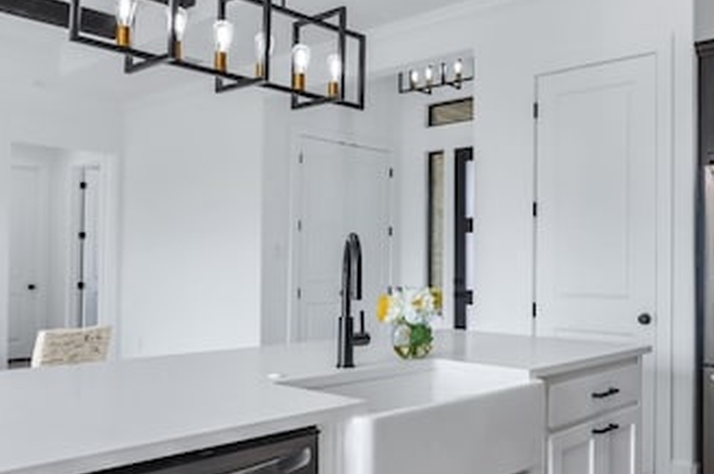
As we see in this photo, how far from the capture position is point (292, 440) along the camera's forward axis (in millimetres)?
1510

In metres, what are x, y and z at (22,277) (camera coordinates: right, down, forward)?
(-3.67, 0.47, 8.74)

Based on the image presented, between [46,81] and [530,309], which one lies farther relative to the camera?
[46,81]

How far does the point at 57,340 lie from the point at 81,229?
4533mm

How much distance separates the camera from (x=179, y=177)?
6.99 metres

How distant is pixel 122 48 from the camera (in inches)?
87.0

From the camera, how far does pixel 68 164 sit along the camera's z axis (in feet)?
29.0

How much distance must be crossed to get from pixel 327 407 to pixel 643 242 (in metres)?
2.73

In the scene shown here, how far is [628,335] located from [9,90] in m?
5.87

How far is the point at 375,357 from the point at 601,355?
772 mm

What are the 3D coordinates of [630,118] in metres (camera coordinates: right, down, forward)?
(1.54, -0.67, 3.78)

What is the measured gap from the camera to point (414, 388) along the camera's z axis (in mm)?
2279

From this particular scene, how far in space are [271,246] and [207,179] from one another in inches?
38.4

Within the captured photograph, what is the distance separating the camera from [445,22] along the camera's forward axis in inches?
193

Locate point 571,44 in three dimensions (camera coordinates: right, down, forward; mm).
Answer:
(1288, -1152, 4097)

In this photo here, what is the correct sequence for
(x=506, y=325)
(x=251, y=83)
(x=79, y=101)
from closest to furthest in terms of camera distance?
1. (x=251, y=83)
2. (x=506, y=325)
3. (x=79, y=101)

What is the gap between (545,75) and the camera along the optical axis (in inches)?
166

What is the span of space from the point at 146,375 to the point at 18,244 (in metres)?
7.41

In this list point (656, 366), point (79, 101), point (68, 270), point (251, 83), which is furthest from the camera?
point (68, 270)

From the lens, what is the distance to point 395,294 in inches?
89.1

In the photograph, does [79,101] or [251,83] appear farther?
[79,101]

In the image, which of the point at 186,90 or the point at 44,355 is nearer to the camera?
the point at 44,355

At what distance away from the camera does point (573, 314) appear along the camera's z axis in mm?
4020
